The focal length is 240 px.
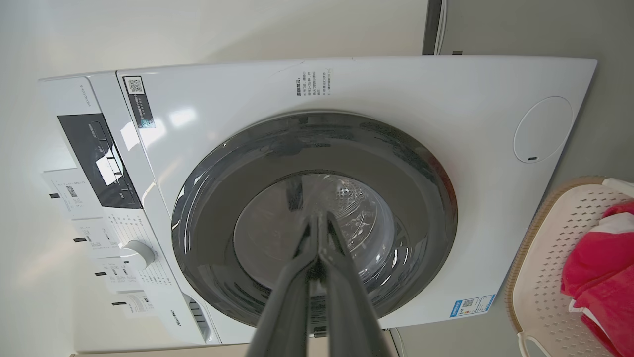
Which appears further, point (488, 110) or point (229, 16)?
point (229, 16)

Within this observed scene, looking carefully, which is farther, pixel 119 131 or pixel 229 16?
pixel 229 16

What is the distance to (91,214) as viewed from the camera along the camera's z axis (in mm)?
412

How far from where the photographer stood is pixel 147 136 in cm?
33.2

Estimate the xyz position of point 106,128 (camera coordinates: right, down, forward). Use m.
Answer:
(-0.299, -0.076, 0.329)

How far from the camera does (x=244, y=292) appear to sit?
1.492ft

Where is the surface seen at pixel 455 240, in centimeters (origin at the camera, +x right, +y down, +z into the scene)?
(26.1, 11.3, 45.5)

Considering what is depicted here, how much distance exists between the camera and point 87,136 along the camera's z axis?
33.8 centimetres

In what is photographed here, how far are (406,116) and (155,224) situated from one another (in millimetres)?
433

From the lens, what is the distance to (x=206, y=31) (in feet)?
1.792

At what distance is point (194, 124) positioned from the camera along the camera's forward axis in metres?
0.322

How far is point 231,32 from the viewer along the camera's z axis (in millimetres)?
551

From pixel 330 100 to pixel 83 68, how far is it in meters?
0.664

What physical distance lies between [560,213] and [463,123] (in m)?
0.169

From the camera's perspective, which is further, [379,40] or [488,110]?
[379,40]

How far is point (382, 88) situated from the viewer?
12.29 inches

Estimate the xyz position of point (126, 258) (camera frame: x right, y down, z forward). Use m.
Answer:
(-0.344, 0.139, 0.424)

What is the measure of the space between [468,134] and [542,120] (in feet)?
0.398

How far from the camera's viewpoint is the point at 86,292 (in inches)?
20.76

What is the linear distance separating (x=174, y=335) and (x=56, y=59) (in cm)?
72.7

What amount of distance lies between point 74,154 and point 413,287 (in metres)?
0.632
